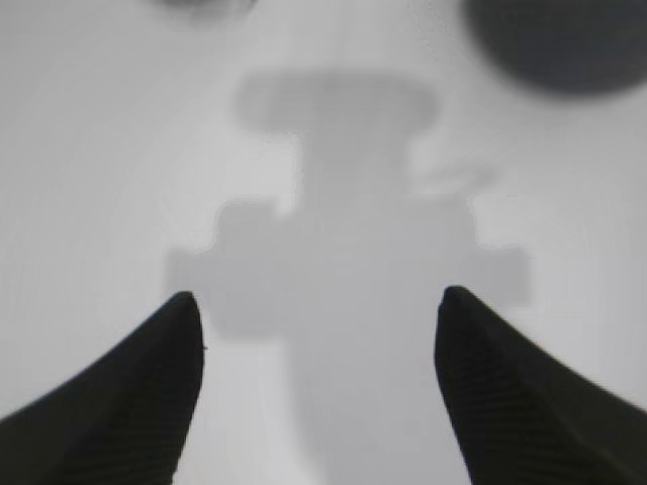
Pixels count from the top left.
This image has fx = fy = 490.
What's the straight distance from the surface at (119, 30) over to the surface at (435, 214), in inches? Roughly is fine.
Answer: 6 in
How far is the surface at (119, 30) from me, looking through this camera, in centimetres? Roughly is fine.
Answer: 21 cm
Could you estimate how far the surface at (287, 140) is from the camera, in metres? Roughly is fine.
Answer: 0.19 m
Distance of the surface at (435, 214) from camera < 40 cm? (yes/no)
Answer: yes
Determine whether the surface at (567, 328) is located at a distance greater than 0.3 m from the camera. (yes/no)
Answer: no
